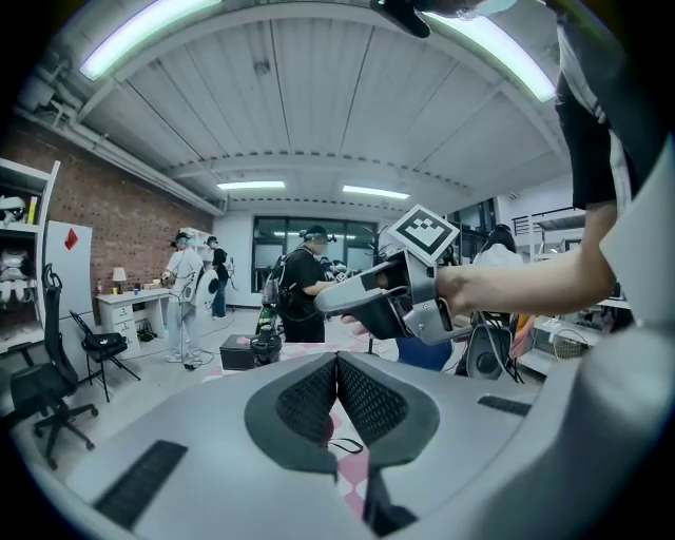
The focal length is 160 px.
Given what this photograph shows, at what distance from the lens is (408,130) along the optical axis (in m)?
1.536

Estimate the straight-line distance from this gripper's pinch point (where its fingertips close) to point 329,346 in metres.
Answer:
0.688

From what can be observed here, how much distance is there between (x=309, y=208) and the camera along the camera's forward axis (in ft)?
13.710

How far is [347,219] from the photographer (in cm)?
445.6

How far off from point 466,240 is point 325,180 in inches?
211.75

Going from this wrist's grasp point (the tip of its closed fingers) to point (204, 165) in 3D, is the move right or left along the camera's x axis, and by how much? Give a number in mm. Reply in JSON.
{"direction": "left", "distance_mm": 2281}

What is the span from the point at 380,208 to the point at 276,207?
9.642ft

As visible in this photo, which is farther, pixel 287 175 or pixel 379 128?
pixel 287 175

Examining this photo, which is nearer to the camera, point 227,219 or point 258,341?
point 258,341

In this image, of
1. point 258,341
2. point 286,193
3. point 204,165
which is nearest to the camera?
point 258,341

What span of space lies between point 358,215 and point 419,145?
268.2 cm

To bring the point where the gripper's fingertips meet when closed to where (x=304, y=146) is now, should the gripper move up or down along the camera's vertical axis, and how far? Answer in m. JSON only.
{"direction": "up", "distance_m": 1.905}

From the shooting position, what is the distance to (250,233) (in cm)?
400.6

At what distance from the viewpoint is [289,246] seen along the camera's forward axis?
431.8cm

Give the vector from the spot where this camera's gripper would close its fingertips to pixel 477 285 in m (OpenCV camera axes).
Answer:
(0.166, -0.036, 0.052)

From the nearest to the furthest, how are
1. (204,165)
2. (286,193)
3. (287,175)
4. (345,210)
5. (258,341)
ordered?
(258,341) → (204,165) → (287,175) → (286,193) → (345,210)

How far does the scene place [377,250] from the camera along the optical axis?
1985 millimetres

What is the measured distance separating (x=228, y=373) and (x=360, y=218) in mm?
4494

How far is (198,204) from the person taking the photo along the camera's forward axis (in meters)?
2.813

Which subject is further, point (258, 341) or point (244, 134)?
point (244, 134)

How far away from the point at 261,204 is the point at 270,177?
1.381m

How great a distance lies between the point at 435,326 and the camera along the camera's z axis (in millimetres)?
157

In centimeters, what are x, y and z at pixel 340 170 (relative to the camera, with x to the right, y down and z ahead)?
(3.4, -161.6, 229.5)

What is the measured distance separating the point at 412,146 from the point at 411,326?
267.3cm

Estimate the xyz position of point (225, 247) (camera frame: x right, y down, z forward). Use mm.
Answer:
(-3128, -672, 3870)

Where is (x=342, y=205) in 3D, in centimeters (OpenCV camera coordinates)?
(11.9, -186.9, 428.6)

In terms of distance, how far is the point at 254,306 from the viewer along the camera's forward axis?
160.51 inches
